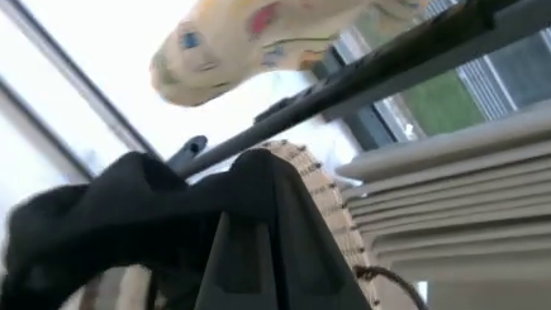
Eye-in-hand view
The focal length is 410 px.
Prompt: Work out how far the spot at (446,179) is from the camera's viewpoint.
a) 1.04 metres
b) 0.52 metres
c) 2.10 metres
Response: a

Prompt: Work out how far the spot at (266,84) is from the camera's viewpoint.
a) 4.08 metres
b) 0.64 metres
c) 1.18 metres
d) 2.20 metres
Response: c

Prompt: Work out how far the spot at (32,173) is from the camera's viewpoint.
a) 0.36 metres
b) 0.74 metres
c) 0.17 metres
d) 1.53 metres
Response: b

